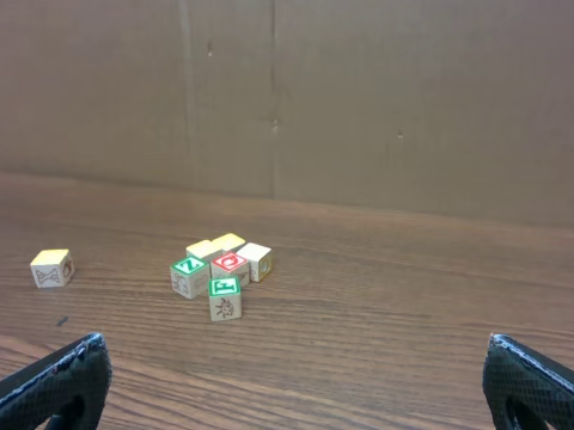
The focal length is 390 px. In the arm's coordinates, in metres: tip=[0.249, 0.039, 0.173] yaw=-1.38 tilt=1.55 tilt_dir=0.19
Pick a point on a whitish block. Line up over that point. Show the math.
Whitish block: at (190, 270)
Going straight down, the gripper lands: below the picture
Error right in the picture ≈ -0.107 m
Error up in the picture ≈ 0.267 m
Picture right, in the arm's axes = (cos(yaw), sin(yaw)) = (cos(-1.38), sin(-1.38)) = (0.190, -0.982)
Picture up, in the arm's axes = (-sin(yaw), cos(yaw)) = (0.982, 0.190)
Move = error right · picture right + error up · picture up = -0.107 · (0.190, -0.982) + 0.267 · (0.982, 0.190) = (0.242, 0.156) m
Goal = tip + move = (0.249, 0.039) + (0.242, 0.156) = (0.491, 0.195) m
Length of the move = √(0.242² + 0.156²) = 0.288 m
Lined up before moving (within 0.02 m)? 0.288 ≥ 0.02, so no
